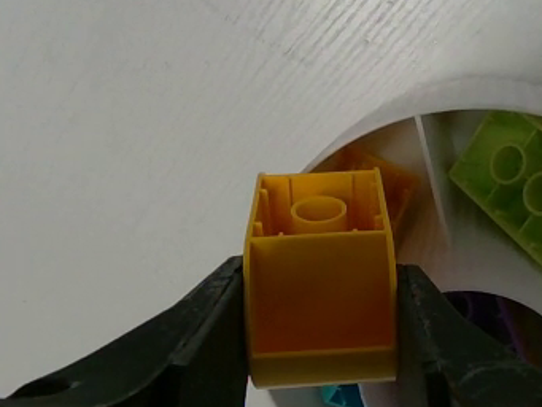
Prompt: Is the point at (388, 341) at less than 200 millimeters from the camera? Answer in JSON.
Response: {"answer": true}

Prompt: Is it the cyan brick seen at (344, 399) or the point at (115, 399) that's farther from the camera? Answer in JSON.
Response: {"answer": "cyan brick seen at (344, 399)"}

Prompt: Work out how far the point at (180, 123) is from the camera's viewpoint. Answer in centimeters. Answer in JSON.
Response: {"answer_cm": 30.3}

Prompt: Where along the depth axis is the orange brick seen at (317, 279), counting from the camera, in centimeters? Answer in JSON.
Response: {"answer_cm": 13.5}

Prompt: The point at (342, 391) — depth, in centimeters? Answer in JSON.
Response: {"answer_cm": 23.6}

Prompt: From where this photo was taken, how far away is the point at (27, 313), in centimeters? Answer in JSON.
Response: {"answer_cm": 37.3}

